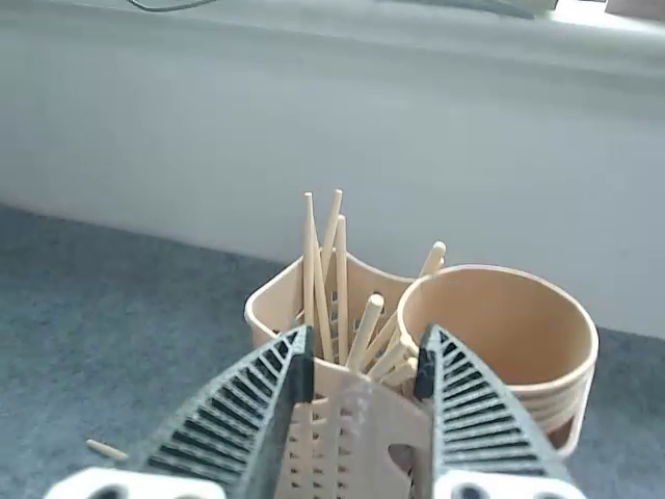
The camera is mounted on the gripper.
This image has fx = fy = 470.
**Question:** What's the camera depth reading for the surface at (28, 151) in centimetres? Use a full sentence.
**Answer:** Along the camera's viewing axis, the surface at (28, 151) is 54.1 cm out.

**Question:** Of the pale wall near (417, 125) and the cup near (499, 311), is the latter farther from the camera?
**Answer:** Nope.

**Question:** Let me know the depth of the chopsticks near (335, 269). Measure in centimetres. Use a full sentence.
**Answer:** The camera sees the chopsticks near (335, 269) at a depth of 26.1 cm.

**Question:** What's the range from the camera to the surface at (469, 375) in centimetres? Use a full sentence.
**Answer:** The distance from the camera to the surface at (469, 375) is 10.5 cm.

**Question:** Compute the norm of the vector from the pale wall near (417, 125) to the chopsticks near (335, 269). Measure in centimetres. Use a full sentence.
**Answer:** Measured in 3D, the distance from the pale wall near (417, 125) to the chopsticks near (335, 269) is 19.5 cm.

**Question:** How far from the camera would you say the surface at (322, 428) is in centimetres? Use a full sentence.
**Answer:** The surface at (322, 428) has a depth from the camera of 22.9 cm.

